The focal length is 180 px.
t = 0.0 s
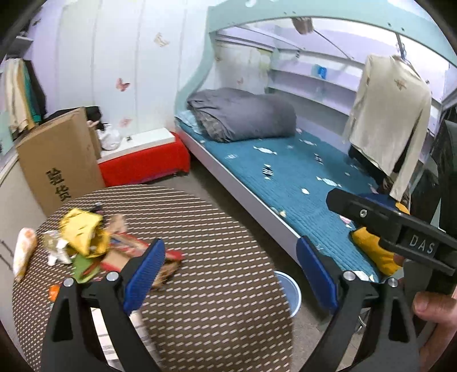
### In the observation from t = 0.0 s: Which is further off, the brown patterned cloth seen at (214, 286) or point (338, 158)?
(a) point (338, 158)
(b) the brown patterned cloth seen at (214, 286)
a

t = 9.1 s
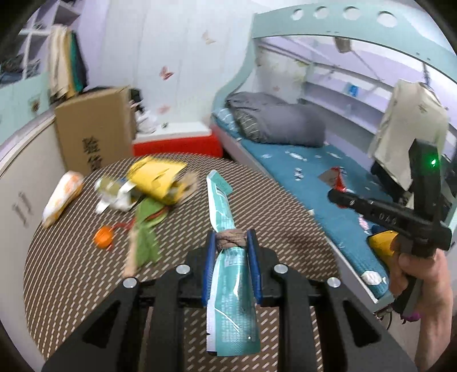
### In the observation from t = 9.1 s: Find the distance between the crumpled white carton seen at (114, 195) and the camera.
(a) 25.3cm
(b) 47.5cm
a

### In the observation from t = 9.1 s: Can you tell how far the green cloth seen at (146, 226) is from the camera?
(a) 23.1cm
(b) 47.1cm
a

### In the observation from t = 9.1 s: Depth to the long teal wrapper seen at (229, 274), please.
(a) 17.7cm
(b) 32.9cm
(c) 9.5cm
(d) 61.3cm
c

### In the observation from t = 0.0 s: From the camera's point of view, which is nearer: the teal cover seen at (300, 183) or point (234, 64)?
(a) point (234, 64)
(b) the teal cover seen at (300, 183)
b

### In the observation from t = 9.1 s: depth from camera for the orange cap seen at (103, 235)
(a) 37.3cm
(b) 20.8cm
b

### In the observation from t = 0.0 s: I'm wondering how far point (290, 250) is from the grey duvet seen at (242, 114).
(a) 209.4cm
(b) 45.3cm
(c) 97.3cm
c

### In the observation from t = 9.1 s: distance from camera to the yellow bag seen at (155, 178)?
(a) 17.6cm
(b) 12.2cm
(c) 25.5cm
c

